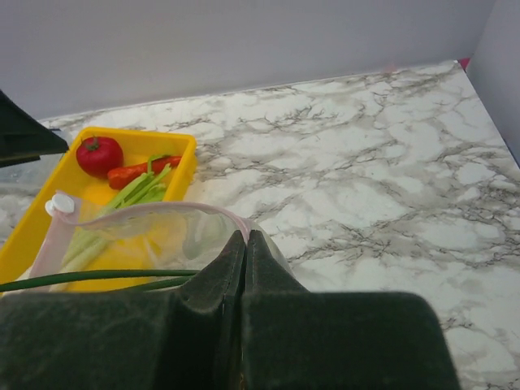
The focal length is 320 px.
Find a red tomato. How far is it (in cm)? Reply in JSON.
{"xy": [100, 153], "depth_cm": 57.4}
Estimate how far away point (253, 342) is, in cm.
3.1
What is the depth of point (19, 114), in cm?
34.0
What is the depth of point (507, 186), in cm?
49.4
